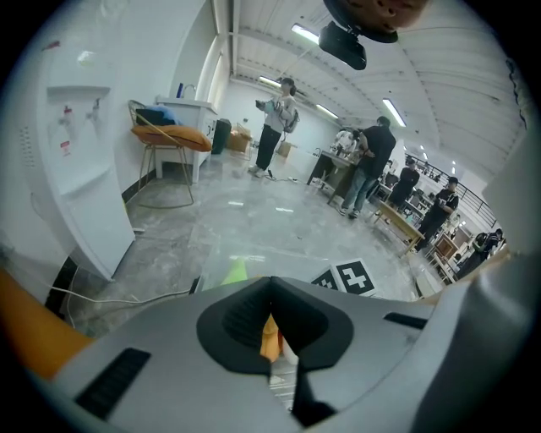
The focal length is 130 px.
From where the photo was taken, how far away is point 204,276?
334mm

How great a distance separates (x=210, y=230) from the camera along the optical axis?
845 millimetres

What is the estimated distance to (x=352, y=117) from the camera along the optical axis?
14.382 ft

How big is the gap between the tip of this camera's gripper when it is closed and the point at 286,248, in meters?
0.87

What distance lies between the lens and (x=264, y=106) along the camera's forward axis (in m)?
1.53

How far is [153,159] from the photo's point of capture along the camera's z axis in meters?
1.02

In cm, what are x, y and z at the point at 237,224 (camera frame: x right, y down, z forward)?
(-24.6, 8.2, 98.7)

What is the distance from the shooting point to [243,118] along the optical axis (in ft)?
15.64

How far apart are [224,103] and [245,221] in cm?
568.6

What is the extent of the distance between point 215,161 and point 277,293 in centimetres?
248.5

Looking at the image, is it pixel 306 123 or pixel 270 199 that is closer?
pixel 270 199

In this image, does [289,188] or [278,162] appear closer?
[289,188]

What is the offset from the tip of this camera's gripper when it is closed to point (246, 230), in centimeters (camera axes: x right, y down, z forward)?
(-17.7, 7.2, 85.5)

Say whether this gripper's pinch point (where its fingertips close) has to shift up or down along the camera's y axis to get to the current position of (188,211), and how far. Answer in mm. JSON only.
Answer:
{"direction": "up", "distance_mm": 77}

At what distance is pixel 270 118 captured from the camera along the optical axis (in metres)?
1.60

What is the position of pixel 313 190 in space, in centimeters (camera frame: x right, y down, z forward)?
(91.9, -48.2, 254.1)

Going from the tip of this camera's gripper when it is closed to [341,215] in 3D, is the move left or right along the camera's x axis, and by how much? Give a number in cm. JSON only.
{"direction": "right", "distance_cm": 118.1}

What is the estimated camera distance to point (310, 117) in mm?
5034

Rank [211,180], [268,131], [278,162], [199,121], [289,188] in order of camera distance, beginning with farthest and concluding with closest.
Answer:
[278,162] → [289,188] → [268,131] → [211,180] → [199,121]

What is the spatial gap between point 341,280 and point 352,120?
7355mm

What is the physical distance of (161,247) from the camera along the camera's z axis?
600 mm

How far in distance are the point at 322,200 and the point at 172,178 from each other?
2.33 meters

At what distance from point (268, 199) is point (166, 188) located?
1.11 metres

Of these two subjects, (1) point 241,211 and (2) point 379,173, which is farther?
(2) point 379,173

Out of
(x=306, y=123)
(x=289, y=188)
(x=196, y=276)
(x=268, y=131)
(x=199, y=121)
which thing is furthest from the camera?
(x=306, y=123)

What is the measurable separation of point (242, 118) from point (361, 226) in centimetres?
585.2

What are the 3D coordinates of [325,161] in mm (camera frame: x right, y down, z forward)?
(1170, -1082, 2431)
